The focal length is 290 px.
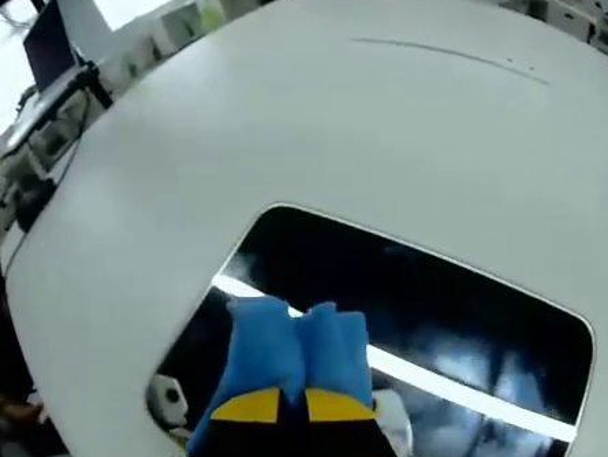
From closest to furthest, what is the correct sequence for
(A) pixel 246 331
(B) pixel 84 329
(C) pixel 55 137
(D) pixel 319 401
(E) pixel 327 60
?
(D) pixel 319 401, (A) pixel 246 331, (B) pixel 84 329, (E) pixel 327 60, (C) pixel 55 137

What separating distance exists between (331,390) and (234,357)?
0.04 meters

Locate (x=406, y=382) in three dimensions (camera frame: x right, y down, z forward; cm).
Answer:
(4.8, 6.8, 11.2)

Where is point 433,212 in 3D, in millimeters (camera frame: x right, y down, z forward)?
(81, -11, 167)

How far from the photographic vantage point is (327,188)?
7.70 inches

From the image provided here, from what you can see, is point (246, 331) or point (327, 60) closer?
point (246, 331)

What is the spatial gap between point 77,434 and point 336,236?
23.3cm

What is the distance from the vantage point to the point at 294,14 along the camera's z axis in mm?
560

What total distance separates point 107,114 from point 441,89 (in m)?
0.58

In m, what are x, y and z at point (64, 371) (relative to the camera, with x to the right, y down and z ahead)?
(-0.190, 0.109, 0.149)

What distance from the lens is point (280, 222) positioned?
18.0cm

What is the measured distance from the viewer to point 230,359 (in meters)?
0.11

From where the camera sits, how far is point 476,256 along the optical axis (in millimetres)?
145

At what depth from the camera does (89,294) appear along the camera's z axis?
0.19 metres

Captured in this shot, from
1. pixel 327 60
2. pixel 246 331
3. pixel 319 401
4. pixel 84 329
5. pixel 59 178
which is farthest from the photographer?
pixel 59 178

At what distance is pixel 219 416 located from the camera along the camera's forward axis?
0.246 ft

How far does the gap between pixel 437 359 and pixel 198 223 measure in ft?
0.58

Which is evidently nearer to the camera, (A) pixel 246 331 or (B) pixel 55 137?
(A) pixel 246 331

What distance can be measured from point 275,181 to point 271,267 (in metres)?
0.07

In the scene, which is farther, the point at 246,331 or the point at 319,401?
the point at 246,331

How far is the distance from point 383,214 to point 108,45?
4918 millimetres

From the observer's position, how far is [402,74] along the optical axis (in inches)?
10.89

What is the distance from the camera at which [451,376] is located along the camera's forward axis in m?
0.11
